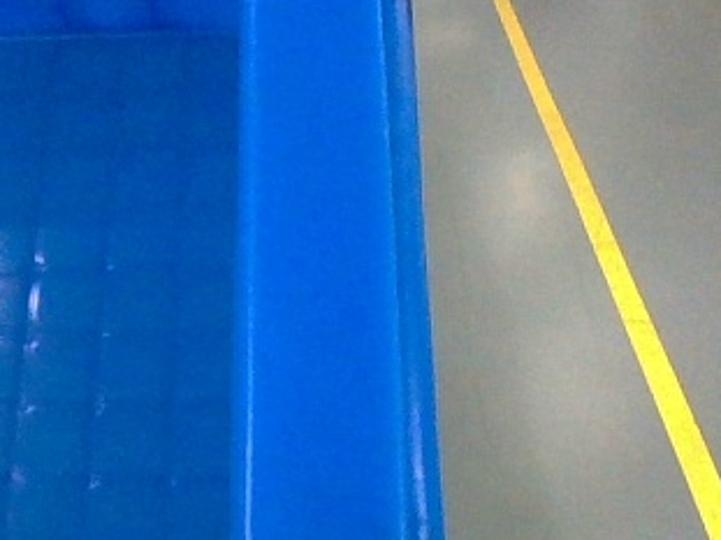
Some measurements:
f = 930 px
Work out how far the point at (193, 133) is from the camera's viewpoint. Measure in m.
~0.290 m
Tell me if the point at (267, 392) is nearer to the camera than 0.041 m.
no
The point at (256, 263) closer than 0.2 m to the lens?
yes
